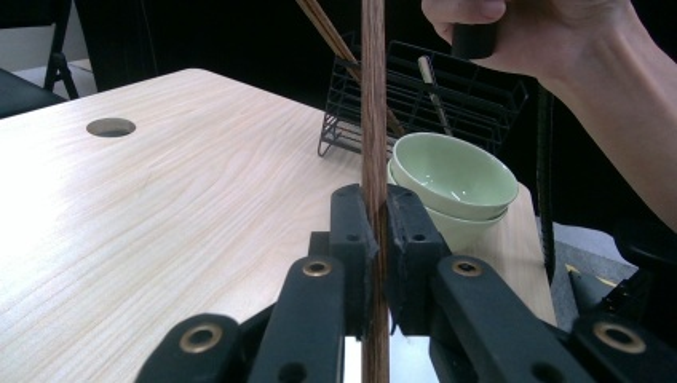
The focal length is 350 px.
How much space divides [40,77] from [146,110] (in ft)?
4.37

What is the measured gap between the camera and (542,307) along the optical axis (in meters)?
0.32

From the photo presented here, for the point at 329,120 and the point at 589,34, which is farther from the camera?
the point at 329,120

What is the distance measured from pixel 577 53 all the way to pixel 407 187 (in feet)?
0.49

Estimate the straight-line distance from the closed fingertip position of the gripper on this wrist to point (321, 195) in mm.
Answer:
278

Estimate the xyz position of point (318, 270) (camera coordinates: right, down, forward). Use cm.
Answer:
(-0.4, 1.7, 7.3)

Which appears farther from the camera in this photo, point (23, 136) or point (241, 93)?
point (241, 93)

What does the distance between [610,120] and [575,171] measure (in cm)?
136.0

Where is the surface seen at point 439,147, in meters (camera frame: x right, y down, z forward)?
(0.109, -0.047, 0.375)

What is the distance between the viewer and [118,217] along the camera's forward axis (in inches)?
11.74

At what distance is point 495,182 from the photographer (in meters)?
0.35

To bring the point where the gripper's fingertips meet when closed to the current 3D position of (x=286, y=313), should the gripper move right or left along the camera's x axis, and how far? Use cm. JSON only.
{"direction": "left", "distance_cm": 1.9}

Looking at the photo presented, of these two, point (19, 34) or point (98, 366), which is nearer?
point (98, 366)

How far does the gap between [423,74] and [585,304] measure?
56.79 inches

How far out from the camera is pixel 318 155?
46.1cm

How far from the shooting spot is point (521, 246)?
0.40m

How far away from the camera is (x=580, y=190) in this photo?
4.553 ft

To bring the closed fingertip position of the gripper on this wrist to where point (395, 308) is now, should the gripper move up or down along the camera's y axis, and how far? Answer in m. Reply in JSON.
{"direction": "down", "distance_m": 0.021}

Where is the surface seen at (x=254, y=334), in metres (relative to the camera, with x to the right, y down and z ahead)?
(-0.016, 0.027, 0.065)

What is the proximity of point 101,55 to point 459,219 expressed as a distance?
1.48 m

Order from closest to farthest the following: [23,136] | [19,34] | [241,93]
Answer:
[23,136], [241,93], [19,34]

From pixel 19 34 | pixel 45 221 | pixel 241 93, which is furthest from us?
pixel 19 34

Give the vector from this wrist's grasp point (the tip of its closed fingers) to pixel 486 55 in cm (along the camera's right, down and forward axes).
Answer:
(7.9, -9.0, 9.5)

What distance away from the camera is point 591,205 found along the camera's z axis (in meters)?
1.41

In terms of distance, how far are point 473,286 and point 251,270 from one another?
244 millimetres

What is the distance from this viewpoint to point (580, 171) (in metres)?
1.34

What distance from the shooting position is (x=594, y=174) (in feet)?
4.39
